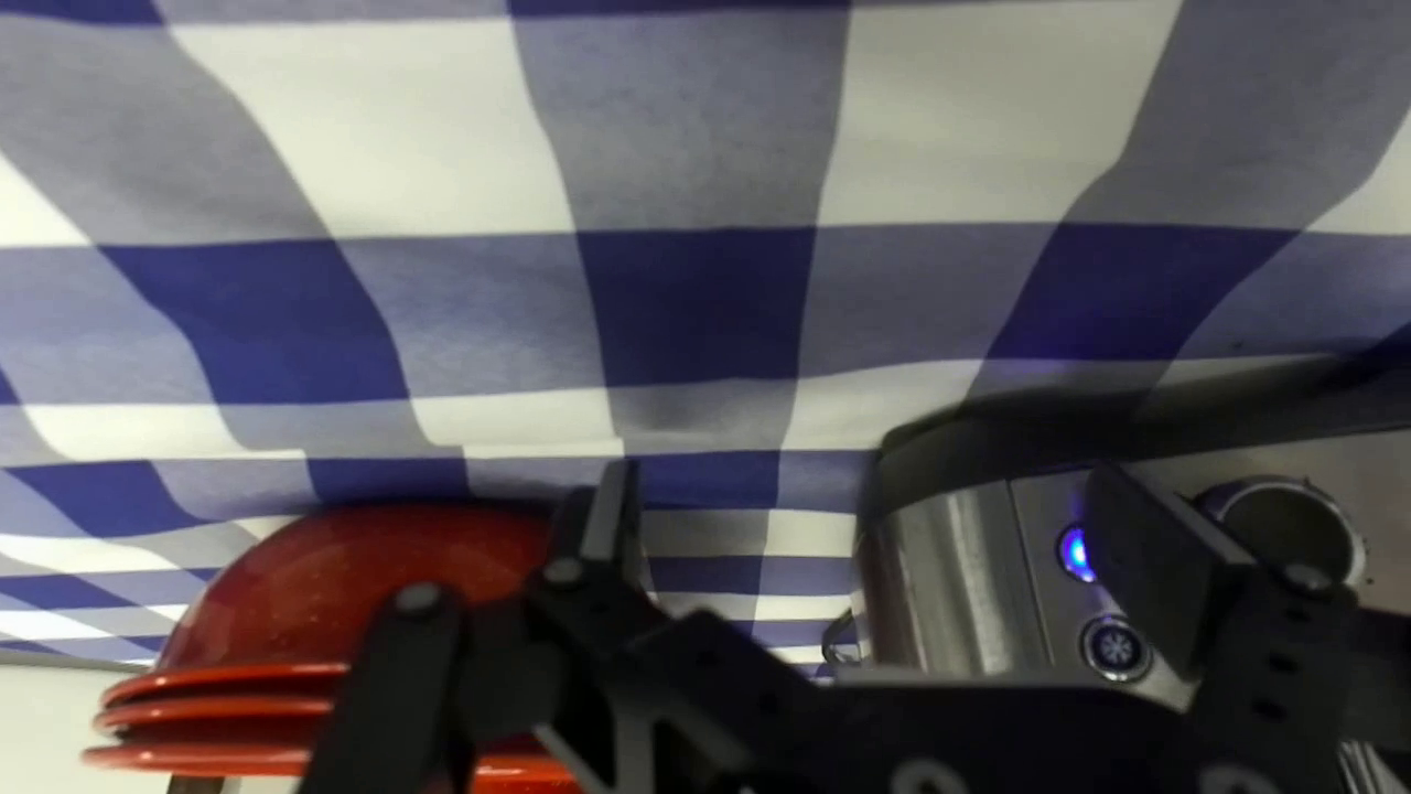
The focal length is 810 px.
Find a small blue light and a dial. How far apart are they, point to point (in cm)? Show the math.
Small blue light: at (1077, 553), depth ~ 16.6 cm
Dial: at (1285, 528), depth ~ 15.9 cm
Gap in the image plane ~ 3.8 cm
Depth gap = 16.6 - 15.9 = 0.7 cm
Distance = sqrt(gap in the image plane**2 + depth gap**2) = sqrt(3.8**2 + 0.7**2) = 3.9 cm
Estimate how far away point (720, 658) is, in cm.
9.1
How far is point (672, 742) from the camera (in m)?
0.098
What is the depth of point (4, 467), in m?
0.214
